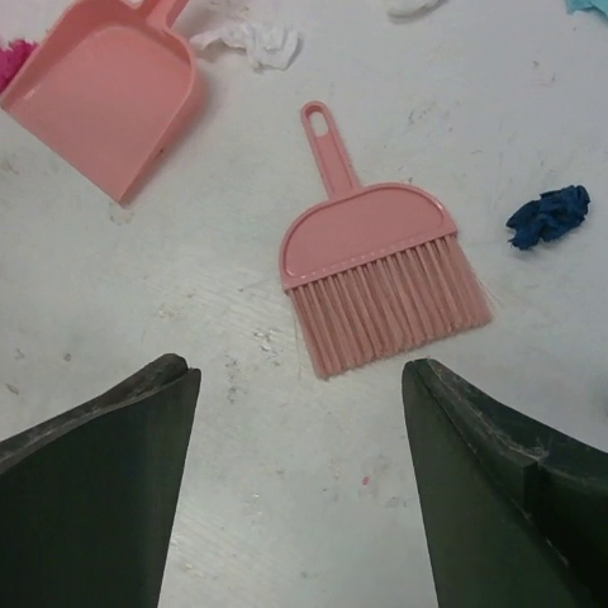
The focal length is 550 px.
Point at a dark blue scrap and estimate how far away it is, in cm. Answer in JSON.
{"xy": [547, 215], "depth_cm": 34.4}
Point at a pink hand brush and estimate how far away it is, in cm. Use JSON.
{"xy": [380, 284], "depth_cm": 36.5}
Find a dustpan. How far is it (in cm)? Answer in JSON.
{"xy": [104, 94], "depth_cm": 43.4}
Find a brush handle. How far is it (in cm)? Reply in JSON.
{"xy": [328, 148], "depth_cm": 39.7}
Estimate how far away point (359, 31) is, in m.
0.42
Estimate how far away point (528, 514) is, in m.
0.07
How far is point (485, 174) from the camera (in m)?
0.38
